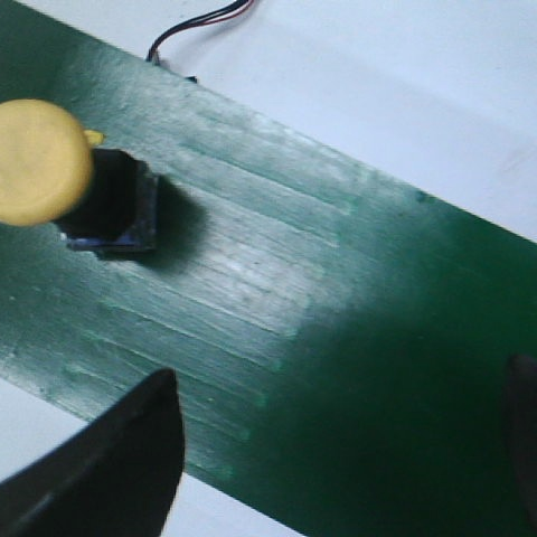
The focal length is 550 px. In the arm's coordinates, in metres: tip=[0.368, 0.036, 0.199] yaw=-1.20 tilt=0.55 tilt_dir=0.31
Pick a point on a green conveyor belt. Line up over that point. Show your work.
Green conveyor belt: pixel (338, 316)
Where the gripper would land: (339, 385)
Offset right in the picture: about 0.000 m
Offset up in the picture: about 0.028 m
Picture right, in the arm's axes = (cos(yaw), sin(yaw)) = (cos(-1.20), sin(-1.20)) = (0.362, -0.932)
Picture up, in the arm's axes = (-sin(yaw), cos(yaw)) = (0.932, 0.362)
Move = offset right * picture right + offset up * picture up = 0.000 * (0.362, -0.932) + 0.028 * (0.932, 0.362) = (0.026, 0.010) m
Goal = tip + move = (0.368, 0.036) + (0.026, 0.010) = (0.394, 0.046) m
Length of the move = sqrt(0.026^2 + 0.010^2) = 0.028 m
Lined up before moving (within 0.02 m)? 0.028 >= 0.02, so no
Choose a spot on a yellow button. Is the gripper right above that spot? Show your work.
Yellow button: pixel (38, 168)
Where the gripper would land: (339, 385)
Offset right in the picture: about -0.085 m
Offset up in the picture: about 0.064 m
Picture right, in the arm's axes = (cos(yaw), sin(yaw)) = (cos(-1.20), sin(-1.20)) = (0.362, -0.932)
Picture up, in the arm's axes = (-sin(yaw), cos(yaw)) = (0.932, 0.362)
Move = offset right * picture right + offset up * picture up = -0.085 * (0.362, -0.932) + 0.064 * (0.932, 0.362) = (0.029, 0.102) m
Goal = tip + move = (0.368, 0.036) + (0.029, 0.102) = (0.397, 0.138) m
Length of the move = sqrt(0.029^2 + 0.102^2) = 0.106 m
Lined up (within 0.02 m)? 0.106 >= 0.02, so no
